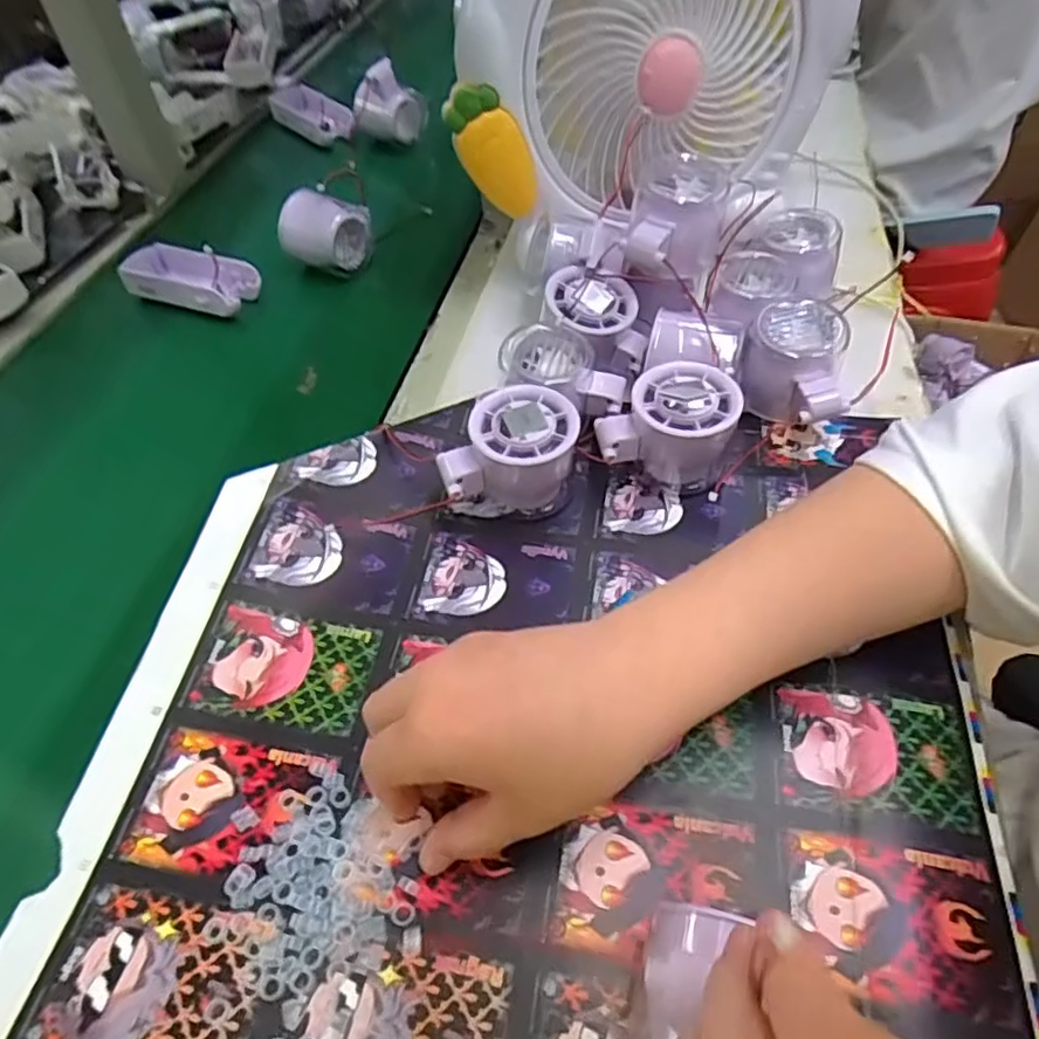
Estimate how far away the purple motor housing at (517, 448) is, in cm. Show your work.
Edges: (436, 456), (573, 455)
Physical size: about 7.8 cm
Apparent size = sqrt((573 - 436)^2 + (456 - 455)^2) = 137 px
Focal length: about 710 px
Depth = focal length * physical size / apparent size = 710 * 7.8 / 137 = 40.4 cm
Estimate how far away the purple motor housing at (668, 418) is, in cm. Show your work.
Edges: (596, 421), (717, 468)
Physical size: about 7.6 cm
Apparent size = sqrt((717 - 596)^2 + (468 - 421)^2) = 130 px
Depth = focal length * physical size / apparent size = 710 * 7.6 / 130 = 41.5 cm
